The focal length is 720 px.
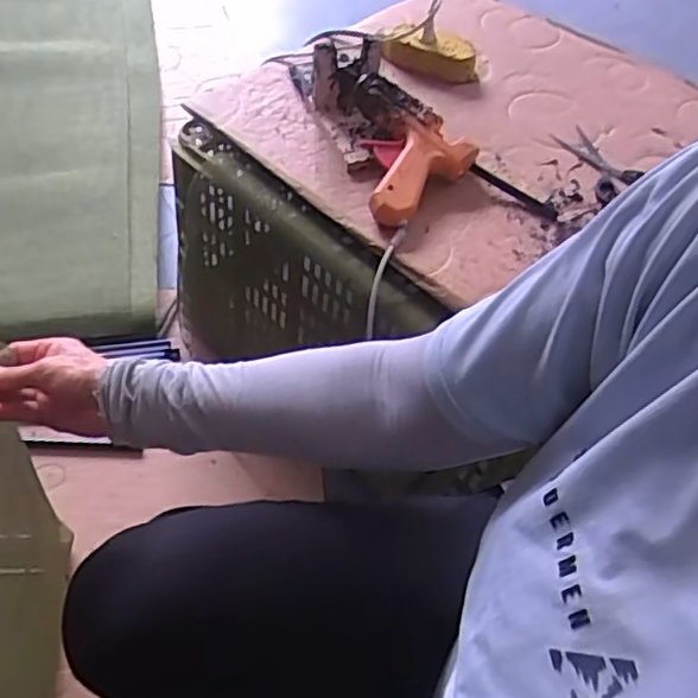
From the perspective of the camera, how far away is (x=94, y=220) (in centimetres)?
111.1

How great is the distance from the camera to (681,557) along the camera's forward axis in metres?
0.271

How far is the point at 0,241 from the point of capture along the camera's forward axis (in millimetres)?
1103

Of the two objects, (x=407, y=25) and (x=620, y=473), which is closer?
(x=620, y=473)

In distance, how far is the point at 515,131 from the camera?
35.13 inches

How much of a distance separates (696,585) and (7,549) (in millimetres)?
780

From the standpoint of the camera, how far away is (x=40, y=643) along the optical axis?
805 mm

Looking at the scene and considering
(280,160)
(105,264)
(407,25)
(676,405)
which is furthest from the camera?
(105,264)

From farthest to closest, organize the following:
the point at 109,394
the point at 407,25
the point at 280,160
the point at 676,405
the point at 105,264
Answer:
the point at 105,264 → the point at 407,25 → the point at 280,160 → the point at 109,394 → the point at 676,405

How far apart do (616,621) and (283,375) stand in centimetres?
28.5

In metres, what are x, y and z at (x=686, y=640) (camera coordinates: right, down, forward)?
(0.123, 0.106, 0.262)

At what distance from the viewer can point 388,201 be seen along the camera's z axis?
749 mm

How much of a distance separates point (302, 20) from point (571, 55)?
0.908m

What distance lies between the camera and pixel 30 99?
1.286m

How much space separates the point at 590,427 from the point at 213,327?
0.768 meters

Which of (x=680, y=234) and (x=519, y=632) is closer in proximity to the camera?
(x=680, y=234)

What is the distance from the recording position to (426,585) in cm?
46.3

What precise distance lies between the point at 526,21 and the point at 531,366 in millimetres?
875

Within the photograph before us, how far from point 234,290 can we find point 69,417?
47.4 cm

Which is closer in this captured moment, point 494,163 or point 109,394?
point 109,394

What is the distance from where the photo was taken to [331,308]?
83.0cm

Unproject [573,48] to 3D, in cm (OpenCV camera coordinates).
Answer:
(32.1, -42.9, 102.9)

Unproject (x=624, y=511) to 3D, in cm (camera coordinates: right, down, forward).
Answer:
(11.4, 6.7, 29.7)
